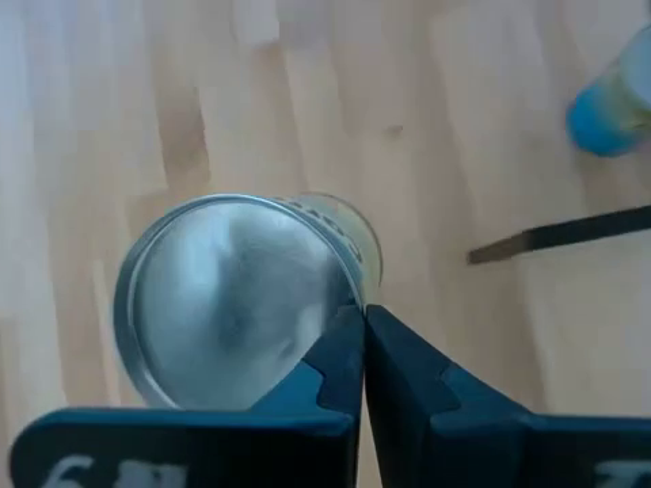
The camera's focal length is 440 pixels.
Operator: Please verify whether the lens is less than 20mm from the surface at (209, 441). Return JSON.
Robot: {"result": false}
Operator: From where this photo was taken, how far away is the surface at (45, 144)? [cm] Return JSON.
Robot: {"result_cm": 46.3}
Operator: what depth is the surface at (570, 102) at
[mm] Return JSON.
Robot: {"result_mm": 393}
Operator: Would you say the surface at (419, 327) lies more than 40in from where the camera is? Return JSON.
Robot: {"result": false}
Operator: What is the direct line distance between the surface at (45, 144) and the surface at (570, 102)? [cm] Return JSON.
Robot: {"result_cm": 52.4}
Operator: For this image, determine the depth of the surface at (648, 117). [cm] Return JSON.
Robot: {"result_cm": 30.2}
